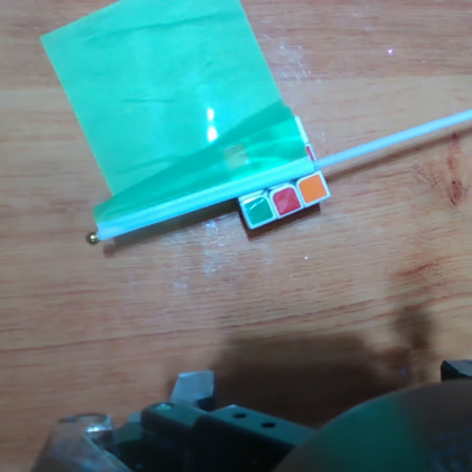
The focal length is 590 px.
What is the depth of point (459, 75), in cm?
42.2
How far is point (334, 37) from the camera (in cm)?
42.2
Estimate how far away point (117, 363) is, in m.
0.42
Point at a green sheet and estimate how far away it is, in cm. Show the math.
Position in the image: (184, 116)
Endpoints: (80, 122), (267, 66)
Span in pixels = √((267 − 80)² + (122 − 66)²) = 195 px
Real span ≈ 13.9 cm
Depth = focal length × real span / span in pixels = 590 × 13.9 / 195 = 42.1 cm
